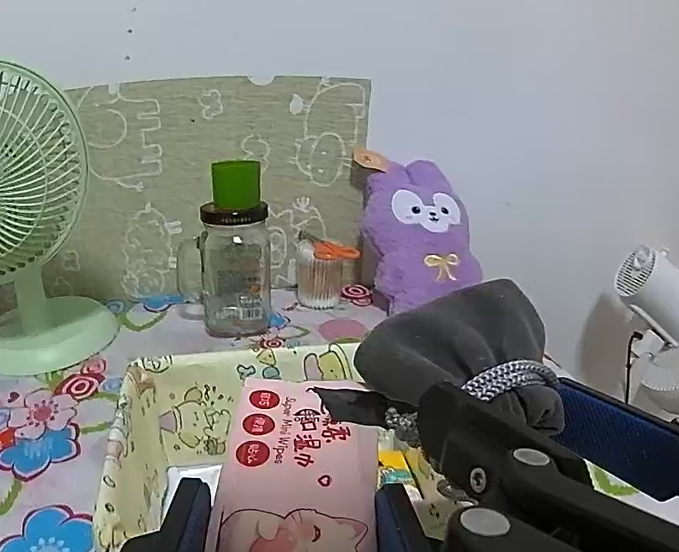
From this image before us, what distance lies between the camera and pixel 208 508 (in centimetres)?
10.4

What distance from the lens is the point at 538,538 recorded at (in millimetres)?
61

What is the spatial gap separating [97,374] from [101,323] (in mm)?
88

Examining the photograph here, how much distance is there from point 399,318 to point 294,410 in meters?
0.040

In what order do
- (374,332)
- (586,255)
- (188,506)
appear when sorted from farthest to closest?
(586,255)
(374,332)
(188,506)

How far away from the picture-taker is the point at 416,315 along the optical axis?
145 mm

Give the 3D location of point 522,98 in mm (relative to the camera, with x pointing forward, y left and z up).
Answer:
(701, -271, 267)

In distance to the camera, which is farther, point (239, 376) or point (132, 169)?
point (132, 169)

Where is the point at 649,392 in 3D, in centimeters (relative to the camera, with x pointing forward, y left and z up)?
(72.3, -51.2, -16.6)

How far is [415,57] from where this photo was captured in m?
0.645

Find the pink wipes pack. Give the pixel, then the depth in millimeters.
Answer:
(290, 528), 105 millimeters

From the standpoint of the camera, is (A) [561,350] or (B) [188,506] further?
(A) [561,350]

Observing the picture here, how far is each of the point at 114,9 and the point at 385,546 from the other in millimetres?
639

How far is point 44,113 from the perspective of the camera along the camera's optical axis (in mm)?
368

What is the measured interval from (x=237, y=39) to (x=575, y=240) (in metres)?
0.599

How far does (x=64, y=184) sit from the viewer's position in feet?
1.319

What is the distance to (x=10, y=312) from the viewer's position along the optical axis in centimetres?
54.4

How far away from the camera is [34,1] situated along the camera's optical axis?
19.31 inches
